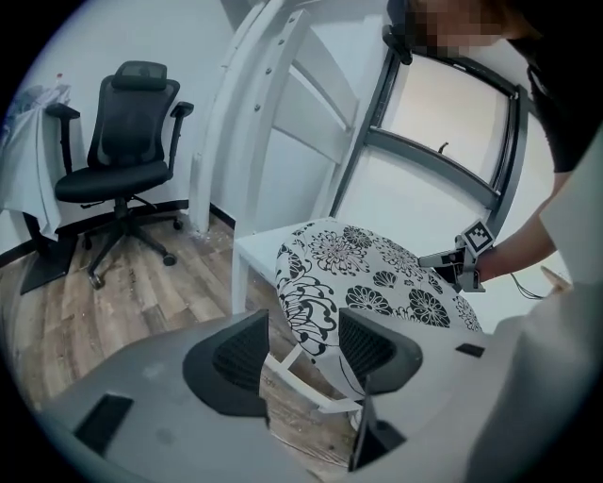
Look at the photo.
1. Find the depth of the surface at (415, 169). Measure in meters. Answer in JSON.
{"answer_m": 0.604}
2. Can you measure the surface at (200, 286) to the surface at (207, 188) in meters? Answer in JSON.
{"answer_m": 0.550}
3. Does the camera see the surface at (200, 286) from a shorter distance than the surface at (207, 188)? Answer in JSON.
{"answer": true}
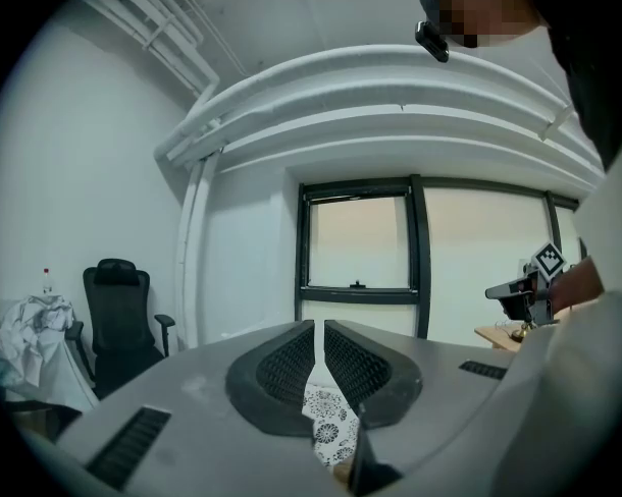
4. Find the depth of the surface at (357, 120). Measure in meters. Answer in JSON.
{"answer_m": 0.779}
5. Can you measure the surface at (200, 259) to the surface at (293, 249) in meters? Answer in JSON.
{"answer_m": 0.818}
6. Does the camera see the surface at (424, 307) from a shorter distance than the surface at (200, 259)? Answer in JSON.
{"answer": true}
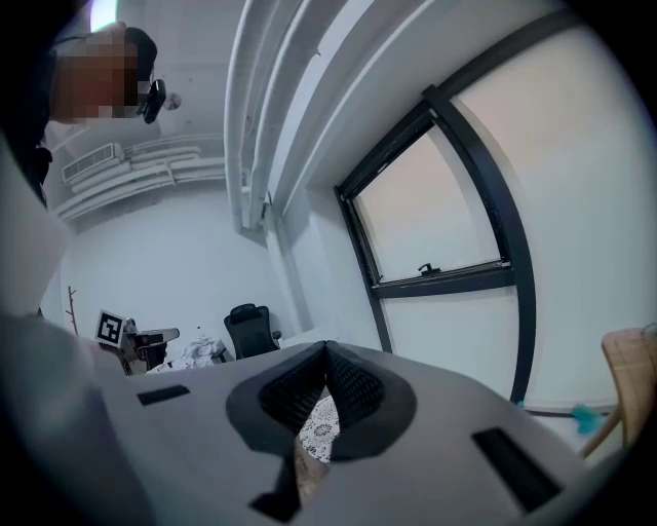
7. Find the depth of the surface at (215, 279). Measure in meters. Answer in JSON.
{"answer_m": 1.471}
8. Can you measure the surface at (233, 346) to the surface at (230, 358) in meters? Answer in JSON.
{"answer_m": 0.136}
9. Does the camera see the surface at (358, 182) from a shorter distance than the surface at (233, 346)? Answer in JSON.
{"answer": true}
